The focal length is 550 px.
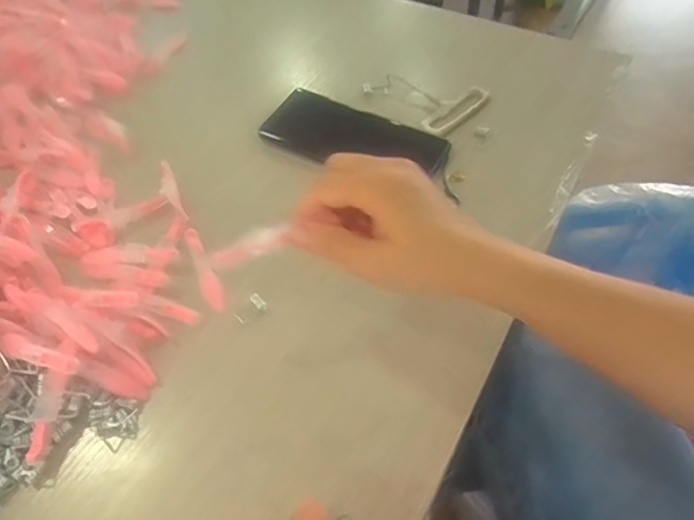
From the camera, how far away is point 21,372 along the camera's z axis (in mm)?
348

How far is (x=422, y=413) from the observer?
0.350 meters

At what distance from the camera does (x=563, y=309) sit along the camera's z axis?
29.7cm

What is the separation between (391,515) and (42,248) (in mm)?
321

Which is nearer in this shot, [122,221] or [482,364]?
[482,364]

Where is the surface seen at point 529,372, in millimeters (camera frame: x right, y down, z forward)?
(126, 79, 390)

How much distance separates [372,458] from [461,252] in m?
0.140

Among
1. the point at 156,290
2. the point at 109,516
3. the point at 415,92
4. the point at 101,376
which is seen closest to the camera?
the point at 109,516

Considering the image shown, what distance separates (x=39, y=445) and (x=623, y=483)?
1.229ft

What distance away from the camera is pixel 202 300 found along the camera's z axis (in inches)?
15.66

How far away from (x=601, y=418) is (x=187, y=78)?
0.479m

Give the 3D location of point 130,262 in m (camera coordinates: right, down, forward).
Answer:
(-0.164, 0.002, 0.408)

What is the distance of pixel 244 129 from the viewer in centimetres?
51.5

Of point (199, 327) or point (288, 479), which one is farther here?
point (199, 327)

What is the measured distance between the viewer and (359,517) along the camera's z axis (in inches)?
12.39

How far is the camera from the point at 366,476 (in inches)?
12.97

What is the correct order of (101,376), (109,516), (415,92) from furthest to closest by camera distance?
(415,92)
(101,376)
(109,516)

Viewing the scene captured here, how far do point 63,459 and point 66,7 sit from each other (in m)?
0.535

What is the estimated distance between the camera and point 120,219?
17.29 inches

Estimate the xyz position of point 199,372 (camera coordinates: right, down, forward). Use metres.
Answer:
(-0.100, 0.076, 0.368)

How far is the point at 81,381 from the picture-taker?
350mm

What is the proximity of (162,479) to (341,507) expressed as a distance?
0.110 m

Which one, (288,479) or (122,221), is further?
(122,221)
